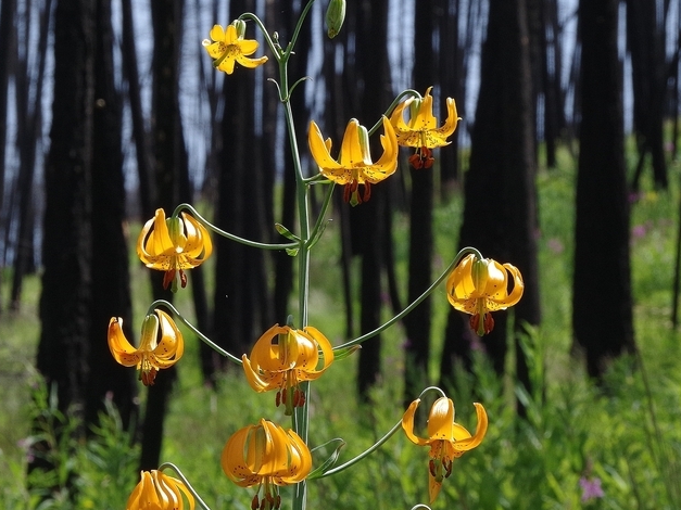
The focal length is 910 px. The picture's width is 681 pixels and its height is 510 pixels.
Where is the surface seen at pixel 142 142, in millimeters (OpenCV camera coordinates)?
(-2925, -1662, 13803)

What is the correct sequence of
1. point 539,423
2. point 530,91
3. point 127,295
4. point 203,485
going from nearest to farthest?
1. point 539,423
2. point 203,485
3. point 530,91
4. point 127,295

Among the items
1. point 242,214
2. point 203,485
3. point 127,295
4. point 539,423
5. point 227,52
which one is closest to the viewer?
point 227,52

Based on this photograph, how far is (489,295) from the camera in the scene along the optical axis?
4.84 ft

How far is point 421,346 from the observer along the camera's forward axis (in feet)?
26.2

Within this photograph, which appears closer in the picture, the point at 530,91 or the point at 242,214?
the point at 530,91

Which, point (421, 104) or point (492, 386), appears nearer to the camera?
point (421, 104)

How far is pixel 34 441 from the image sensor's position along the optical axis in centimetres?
499

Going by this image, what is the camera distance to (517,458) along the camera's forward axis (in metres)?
3.80

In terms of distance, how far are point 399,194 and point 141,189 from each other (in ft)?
58.6

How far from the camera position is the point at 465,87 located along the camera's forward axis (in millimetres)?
32848

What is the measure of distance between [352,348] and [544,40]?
1969 centimetres

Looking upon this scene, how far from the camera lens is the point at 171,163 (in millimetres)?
4832

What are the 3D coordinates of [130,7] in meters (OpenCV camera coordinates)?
(-3.24, -3.85, 14.55)

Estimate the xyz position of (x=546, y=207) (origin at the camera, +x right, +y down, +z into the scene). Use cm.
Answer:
(478, -110, 2081)

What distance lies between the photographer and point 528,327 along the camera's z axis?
3595mm

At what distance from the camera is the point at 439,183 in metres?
29.3

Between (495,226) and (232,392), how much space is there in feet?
18.3

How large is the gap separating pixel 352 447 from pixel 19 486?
1.99 meters

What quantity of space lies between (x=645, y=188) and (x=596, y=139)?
15202 mm

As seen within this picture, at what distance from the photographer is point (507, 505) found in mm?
3415

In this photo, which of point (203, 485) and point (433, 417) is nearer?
point (433, 417)

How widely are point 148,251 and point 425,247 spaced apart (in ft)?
20.1
